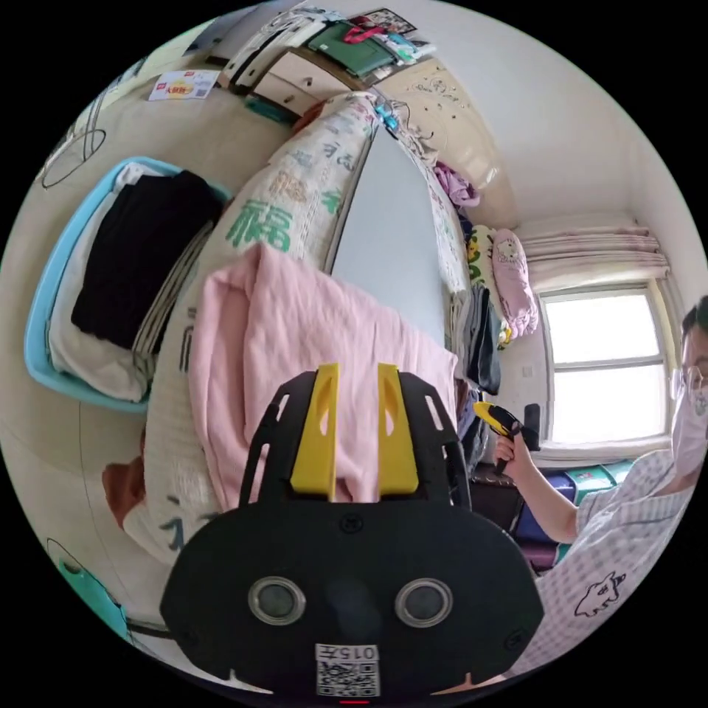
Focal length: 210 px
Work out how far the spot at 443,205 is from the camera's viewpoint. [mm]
around 968 millimetres

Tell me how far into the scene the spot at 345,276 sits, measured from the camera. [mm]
around 301 millimetres

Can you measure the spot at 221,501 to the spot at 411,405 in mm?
around 202 millimetres

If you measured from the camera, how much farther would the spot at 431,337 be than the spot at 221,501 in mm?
around 375 millimetres

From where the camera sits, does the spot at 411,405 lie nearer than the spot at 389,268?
yes

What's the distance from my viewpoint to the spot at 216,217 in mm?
around 312 millimetres

